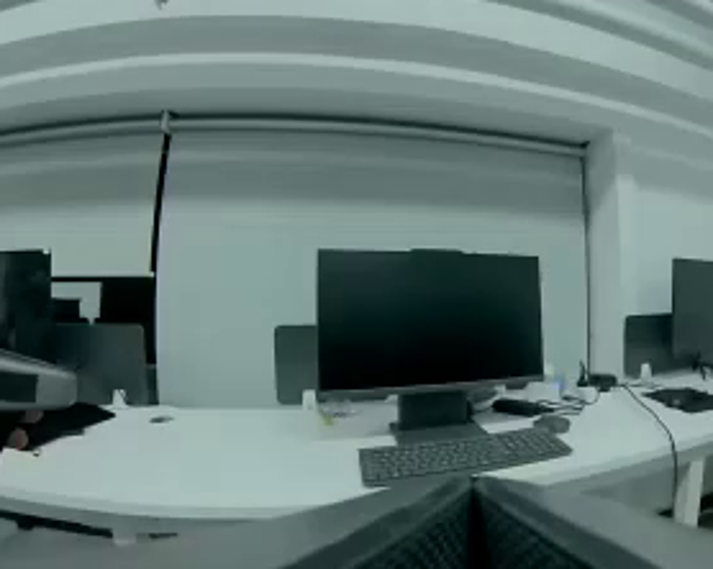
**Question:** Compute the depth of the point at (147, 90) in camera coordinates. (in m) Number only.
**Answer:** 1.34

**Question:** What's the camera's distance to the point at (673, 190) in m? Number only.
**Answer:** 1.33

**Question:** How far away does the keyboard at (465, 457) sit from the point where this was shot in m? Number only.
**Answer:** 0.70

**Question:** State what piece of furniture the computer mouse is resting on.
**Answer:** The mouse is resting on the white desk.

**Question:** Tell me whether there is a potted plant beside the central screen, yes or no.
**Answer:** No, there's no potted plant.

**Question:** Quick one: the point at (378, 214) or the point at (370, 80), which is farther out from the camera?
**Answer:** point at (378, 214)

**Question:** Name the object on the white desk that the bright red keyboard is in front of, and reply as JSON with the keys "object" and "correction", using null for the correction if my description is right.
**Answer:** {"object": "monitor", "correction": "The keyboard is dark grey or black, not bright red."}

